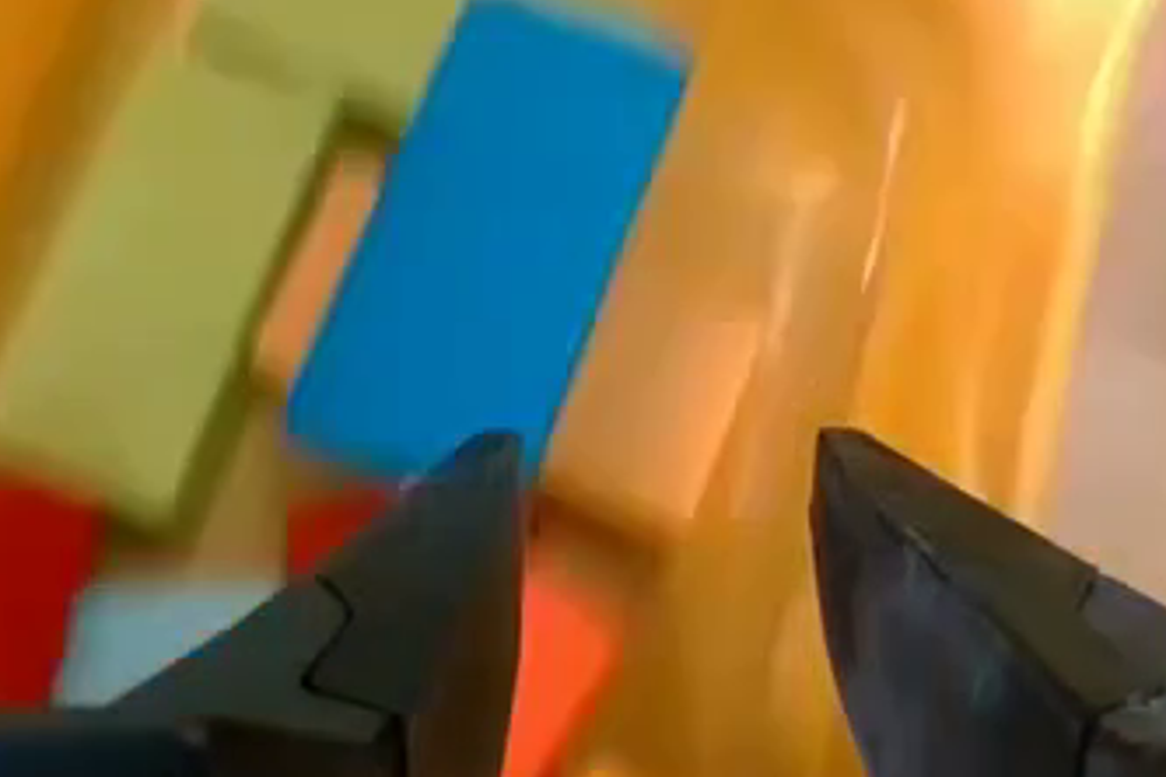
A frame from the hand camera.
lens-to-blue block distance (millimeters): 134
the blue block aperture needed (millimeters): 29
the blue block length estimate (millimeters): 60
